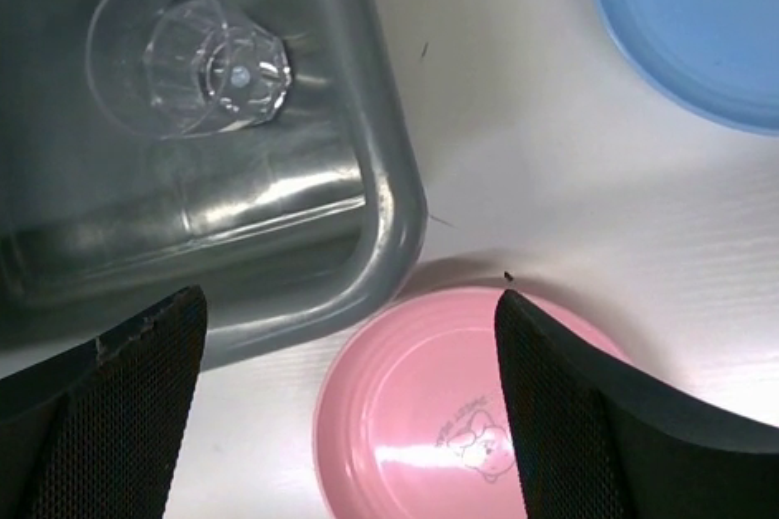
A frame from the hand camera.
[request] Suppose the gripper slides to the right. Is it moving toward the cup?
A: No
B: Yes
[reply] A: No
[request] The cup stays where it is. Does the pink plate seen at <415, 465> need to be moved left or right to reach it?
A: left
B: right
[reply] A: left
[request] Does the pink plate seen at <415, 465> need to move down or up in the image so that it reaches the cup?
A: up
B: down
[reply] A: up
